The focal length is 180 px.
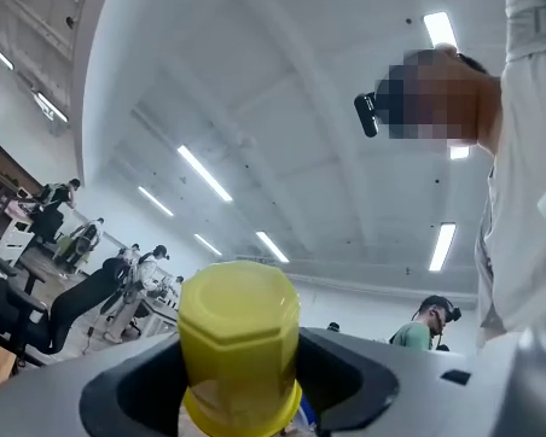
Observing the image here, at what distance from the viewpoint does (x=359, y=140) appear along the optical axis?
2571 mm

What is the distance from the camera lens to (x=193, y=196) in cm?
467.7

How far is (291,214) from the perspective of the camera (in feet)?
13.849

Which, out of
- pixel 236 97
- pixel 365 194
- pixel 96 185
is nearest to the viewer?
pixel 236 97

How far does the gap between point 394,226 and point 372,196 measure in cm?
94.2

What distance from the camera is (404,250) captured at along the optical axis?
3929 millimetres

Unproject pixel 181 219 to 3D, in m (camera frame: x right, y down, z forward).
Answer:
(-2.948, -0.022, 5.467)

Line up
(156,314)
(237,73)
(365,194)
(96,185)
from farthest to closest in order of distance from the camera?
(96,185) → (365,194) → (237,73) → (156,314)

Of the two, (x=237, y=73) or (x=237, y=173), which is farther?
(x=237, y=173)

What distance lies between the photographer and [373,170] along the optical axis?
2.859m

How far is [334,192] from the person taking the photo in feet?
11.249

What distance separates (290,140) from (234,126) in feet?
3.073

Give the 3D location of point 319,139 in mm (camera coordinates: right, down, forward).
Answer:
(727, -1205, 2743)

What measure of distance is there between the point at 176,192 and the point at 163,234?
62.99 inches

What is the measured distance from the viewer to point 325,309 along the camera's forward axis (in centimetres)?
433.0

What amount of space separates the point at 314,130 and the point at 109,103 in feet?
9.767

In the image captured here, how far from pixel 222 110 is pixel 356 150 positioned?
2.149 m

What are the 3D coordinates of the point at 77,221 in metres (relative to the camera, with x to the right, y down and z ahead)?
(-5.187, -0.069, 3.253)

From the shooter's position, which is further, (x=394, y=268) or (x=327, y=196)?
(x=394, y=268)

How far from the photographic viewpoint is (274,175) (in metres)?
3.495

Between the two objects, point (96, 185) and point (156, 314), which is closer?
point (156, 314)

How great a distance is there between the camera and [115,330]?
1.557 m

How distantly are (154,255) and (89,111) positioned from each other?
2142mm
